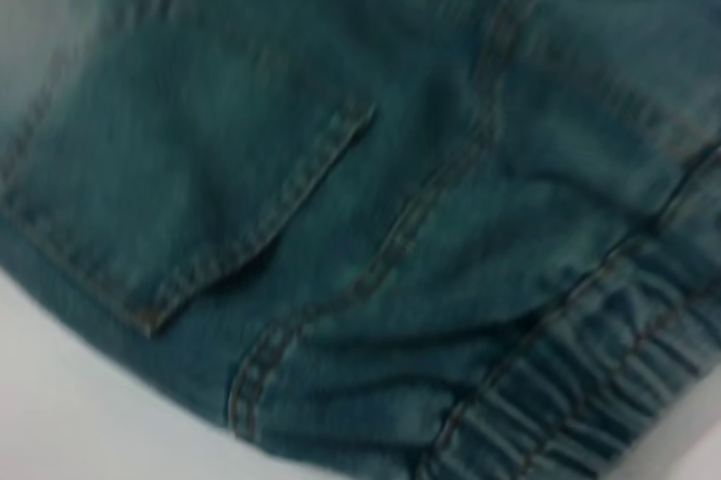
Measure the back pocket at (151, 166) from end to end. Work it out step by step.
Real size ~ 11.2 cm
Opposite edges: (68, 270), (253, 42)
Size in pixels = sqrt((253 - 68)**2 + (270 - 42)**2) = 294 px
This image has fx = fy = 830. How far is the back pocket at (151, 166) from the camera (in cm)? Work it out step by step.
Distance = focal length * real size / size in pixels = 830 * 11.2 / 294 = 31.6 cm
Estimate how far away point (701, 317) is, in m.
0.247
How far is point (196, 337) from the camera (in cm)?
28.5
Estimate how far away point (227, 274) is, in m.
0.291
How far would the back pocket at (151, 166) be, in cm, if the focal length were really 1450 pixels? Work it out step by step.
Distance = focal length * real size / size in pixels = 1450 * 11.2 / 294 = 55.2 cm
